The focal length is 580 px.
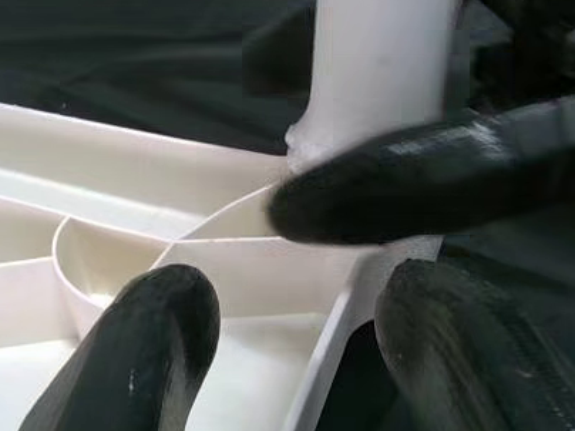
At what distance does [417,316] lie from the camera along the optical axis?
84 mm

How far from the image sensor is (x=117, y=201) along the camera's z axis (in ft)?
0.638

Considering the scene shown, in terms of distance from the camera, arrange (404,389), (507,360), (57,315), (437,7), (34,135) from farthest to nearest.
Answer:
(34,135), (57,315), (437,7), (404,389), (507,360)

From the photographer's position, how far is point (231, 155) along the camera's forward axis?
6.92 inches

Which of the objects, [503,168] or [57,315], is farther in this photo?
[57,315]

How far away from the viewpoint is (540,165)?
0.107 meters

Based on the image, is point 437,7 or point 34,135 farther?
point 34,135

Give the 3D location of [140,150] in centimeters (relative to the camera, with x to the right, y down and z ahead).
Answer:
(-4.7, -2.1, 18.2)

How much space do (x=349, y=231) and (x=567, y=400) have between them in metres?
0.055

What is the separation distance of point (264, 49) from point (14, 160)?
0.312ft

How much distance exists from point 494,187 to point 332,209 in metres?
0.029

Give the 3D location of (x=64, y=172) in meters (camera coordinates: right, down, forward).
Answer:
(-0.077, -0.015, 0.196)

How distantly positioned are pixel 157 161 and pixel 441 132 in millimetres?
102

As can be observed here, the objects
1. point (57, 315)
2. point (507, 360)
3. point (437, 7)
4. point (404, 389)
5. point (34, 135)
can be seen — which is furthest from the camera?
point (34, 135)

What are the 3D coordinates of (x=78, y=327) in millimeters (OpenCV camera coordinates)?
(-53, 28, 141)

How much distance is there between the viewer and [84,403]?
0.195 ft

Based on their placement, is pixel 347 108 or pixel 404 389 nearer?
pixel 404 389

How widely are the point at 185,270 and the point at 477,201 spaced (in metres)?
0.054

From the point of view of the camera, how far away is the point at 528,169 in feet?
0.349

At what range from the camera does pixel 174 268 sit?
0.093 meters

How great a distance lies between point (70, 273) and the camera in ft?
0.477

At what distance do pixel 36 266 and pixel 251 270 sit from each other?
0.055 m

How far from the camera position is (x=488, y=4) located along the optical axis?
6.13 inches
